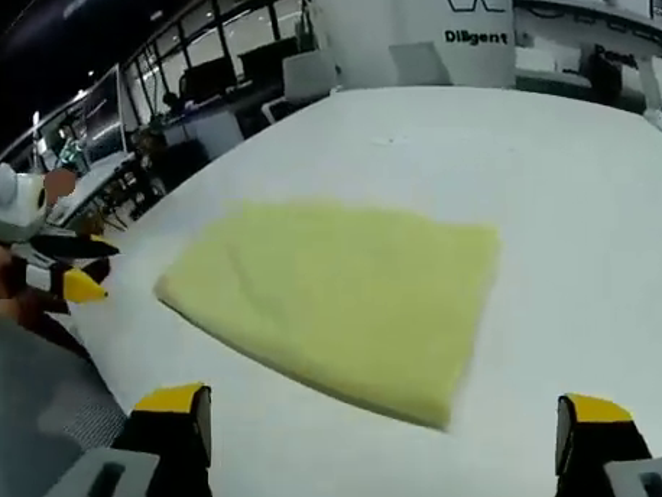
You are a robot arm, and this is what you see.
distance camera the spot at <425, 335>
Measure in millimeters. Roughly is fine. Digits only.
222

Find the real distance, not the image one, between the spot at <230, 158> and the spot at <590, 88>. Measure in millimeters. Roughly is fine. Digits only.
2095

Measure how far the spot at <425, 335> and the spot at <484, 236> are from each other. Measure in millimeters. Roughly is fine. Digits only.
136

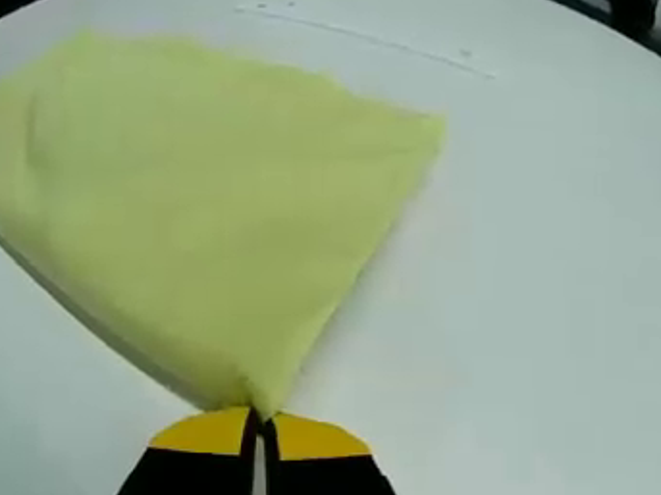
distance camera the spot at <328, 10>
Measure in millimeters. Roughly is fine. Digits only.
404

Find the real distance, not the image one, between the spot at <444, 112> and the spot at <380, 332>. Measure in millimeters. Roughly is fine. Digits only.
181

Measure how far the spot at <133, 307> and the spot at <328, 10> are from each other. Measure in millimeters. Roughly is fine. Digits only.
398

